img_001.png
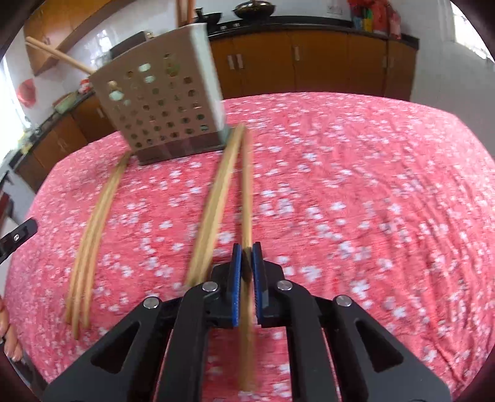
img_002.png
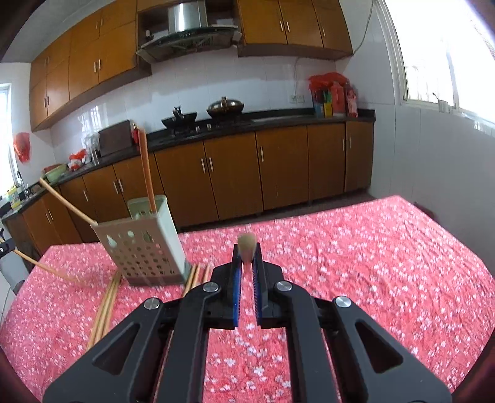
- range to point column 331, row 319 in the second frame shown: 6.2 cm.
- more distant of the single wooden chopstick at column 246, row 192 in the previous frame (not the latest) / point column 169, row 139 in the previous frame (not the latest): Point column 169, row 139 in the previous frame (not the latest).
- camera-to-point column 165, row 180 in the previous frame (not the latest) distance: 19.5 cm.
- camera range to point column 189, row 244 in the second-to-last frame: 14.1 cm.
